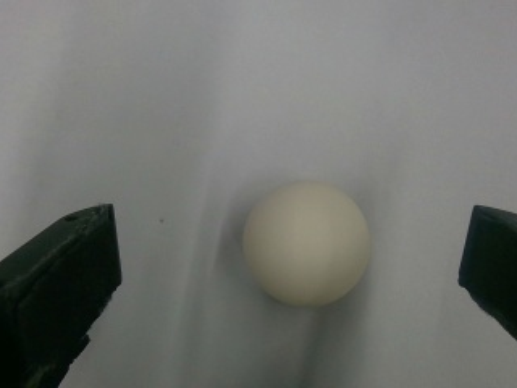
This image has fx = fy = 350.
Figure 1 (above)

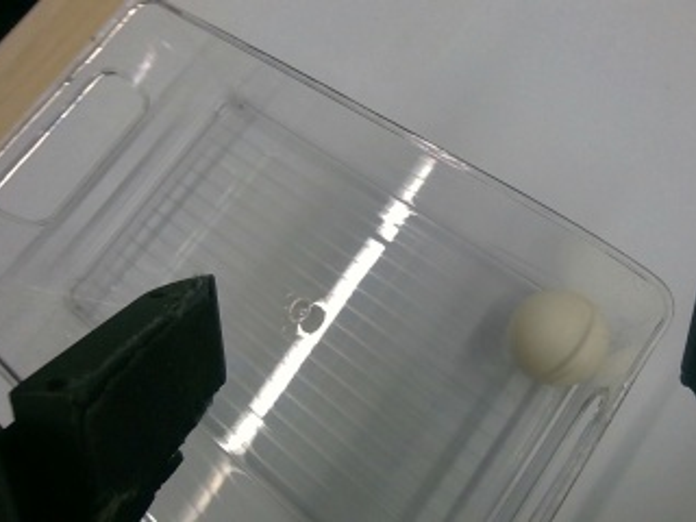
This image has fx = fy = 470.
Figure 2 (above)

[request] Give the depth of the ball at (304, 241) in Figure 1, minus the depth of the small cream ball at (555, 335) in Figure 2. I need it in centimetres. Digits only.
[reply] -8.0
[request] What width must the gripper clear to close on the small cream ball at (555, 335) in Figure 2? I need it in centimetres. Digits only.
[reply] 3.7
